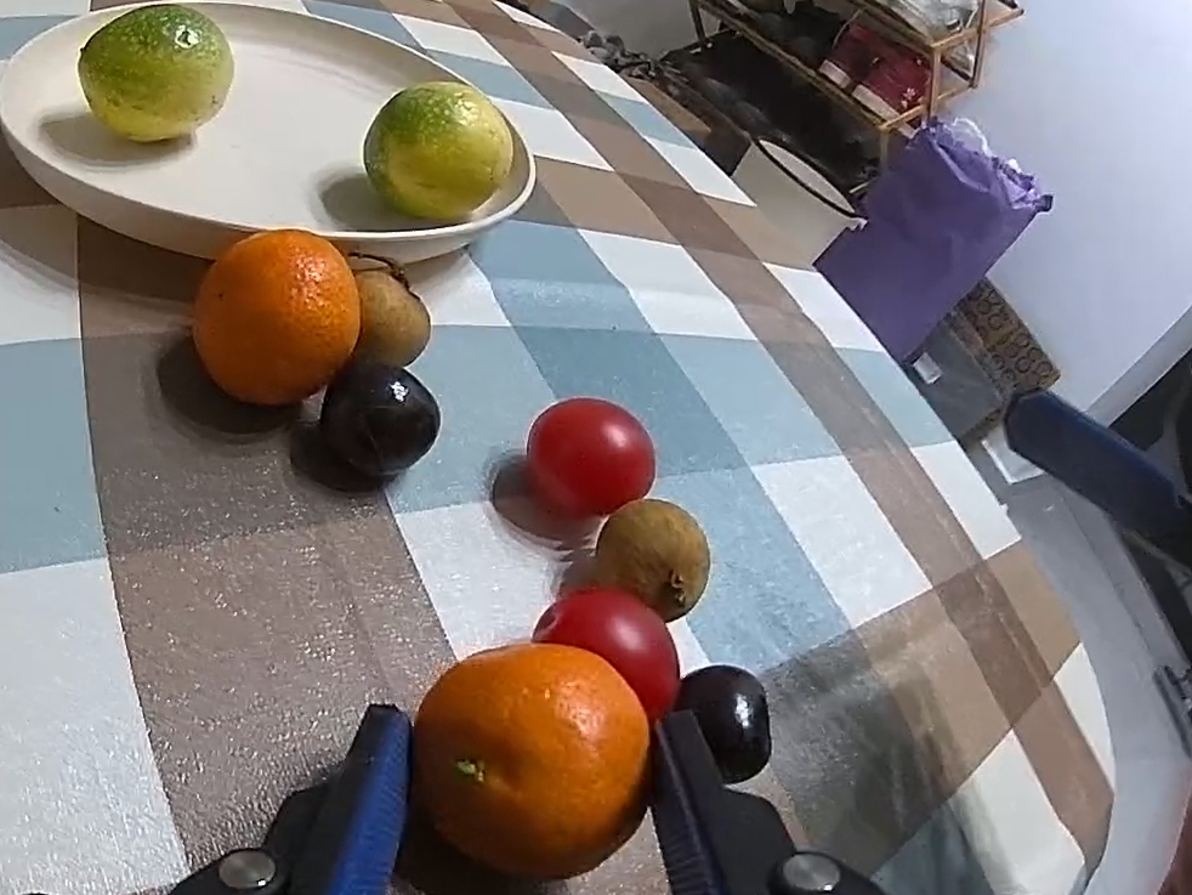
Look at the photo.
To push the small orange fruit located at x=277, y=313 toward the tomato located at x=594, y=462, should I put my hand on the right or left side of the small orange fruit located at x=277, y=313, as seen from the camera?
Left.
Which way would a fan aimed from the green fruit located at x=155, y=73 at the tomato located at x=594, y=462 push the air, left or right as seen by the camera?
Right.
Cutting away the image from the bottom up, is the small orange fruit located at x=277, y=313 gone before the green fruit located at x=155, y=73?
Yes.
A person stands in front of the camera, facing it. Which of their hands, right or left, is nearer to the green fruit located at x=155, y=73?
Right.
